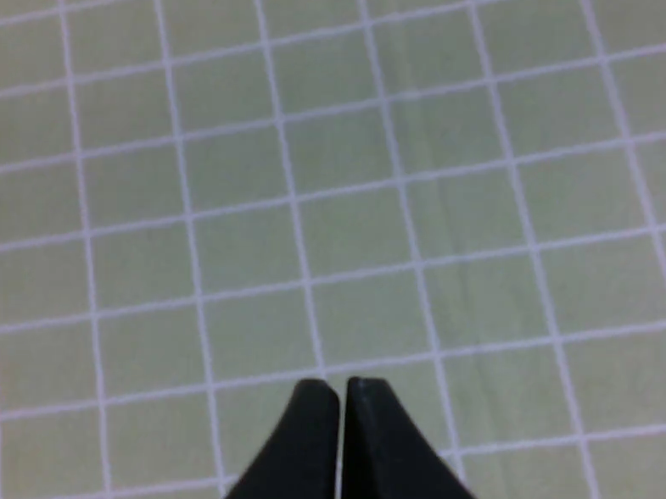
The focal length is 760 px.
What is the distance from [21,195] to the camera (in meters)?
0.353

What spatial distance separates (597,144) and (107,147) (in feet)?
0.712

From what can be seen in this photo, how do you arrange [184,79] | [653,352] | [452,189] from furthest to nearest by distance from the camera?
[184,79] → [452,189] → [653,352]

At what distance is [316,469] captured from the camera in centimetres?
8.7

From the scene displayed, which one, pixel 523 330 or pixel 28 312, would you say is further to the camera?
pixel 28 312

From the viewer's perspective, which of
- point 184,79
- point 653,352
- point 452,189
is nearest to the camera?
point 653,352

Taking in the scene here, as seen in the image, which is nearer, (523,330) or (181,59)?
(523,330)

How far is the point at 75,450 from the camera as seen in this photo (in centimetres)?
32.4

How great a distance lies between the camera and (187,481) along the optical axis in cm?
31.5

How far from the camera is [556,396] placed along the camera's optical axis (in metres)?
0.303

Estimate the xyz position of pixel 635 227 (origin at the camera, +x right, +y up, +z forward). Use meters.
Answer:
(0.122, 0.009, 0.313)

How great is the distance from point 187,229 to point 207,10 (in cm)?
10.7

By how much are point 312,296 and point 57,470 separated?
13.0 cm

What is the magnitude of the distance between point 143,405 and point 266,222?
94mm

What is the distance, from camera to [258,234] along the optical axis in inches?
13.15

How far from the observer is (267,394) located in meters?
0.318

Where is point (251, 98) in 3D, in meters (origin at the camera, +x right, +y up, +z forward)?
(-0.037, 0.069, 0.349)

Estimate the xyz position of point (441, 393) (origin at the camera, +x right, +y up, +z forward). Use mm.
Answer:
(44, -58, 309)

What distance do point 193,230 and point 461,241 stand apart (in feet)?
0.385

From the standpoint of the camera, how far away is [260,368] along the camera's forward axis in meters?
0.321

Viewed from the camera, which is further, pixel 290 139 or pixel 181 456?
pixel 290 139

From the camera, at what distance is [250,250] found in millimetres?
333

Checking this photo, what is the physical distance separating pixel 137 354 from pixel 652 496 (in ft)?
0.697
